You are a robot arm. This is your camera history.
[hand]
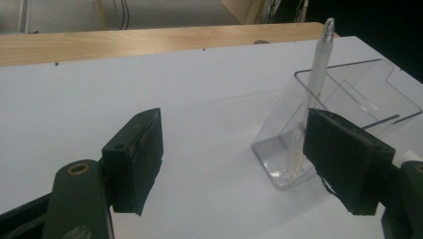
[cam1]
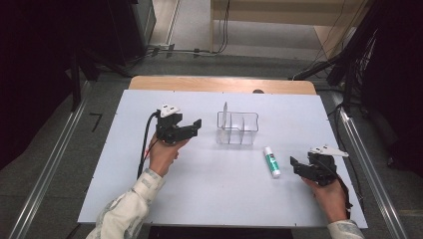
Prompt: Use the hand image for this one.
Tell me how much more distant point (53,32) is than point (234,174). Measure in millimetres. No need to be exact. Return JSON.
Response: {"estimate_mm": 1153}

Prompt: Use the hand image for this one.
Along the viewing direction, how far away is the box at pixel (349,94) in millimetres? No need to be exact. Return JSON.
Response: {"estimate_mm": 216}

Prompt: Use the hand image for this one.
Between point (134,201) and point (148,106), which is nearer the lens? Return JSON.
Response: {"estimate": "point (134,201)"}

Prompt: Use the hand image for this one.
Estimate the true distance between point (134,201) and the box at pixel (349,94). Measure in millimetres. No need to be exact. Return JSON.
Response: {"estimate_mm": 226}

